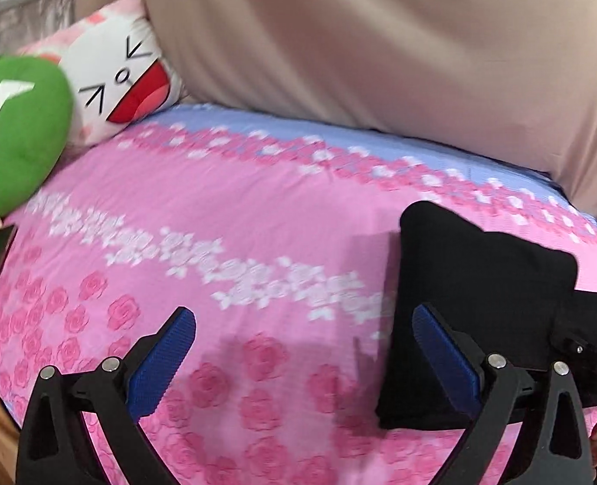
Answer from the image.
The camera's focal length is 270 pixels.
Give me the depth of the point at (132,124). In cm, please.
51.5 cm
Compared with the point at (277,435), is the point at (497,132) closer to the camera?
no
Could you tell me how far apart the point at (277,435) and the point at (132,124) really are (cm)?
68.0 cm
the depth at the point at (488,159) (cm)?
46.6 cm
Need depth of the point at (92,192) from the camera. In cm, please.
32.0 cm
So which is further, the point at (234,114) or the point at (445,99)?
the point at (234,114)
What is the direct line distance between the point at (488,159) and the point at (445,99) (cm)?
21.3 cm
